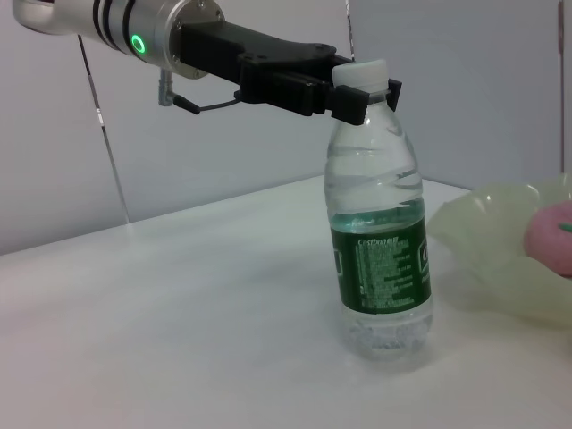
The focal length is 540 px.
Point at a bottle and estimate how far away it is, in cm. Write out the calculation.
Pixel: (374, 185)
Edges: (361, 63), (391, 359)
Span in pixels = sqrt((391 - 361)**2 + (359 - 63)**2) = 298 px
Physical span ~ 19.6 cm
Depth = focal length * physical span / span in pixels = 540 * 19.6 / 298 = 35.5 cm
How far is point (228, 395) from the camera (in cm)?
35.5
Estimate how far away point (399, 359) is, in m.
0.364
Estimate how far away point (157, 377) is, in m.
0.388
